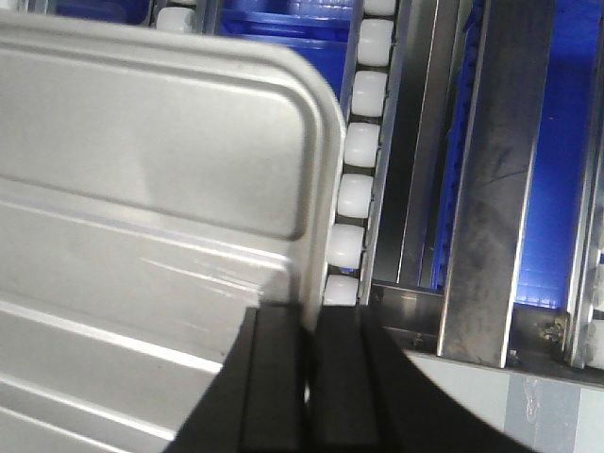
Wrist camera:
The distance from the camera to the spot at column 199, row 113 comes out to 12.4 cm.
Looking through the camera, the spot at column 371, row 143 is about 29.1 cm away.
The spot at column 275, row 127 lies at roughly 12.0 cm from the camera.
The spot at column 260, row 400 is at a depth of 7.7 cm.
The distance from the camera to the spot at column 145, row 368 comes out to 14.1 cm.
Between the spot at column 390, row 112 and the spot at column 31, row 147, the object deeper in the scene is the spot at column 390, row 112.
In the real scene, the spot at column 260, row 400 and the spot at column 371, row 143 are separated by 23.1 cm, point to point.
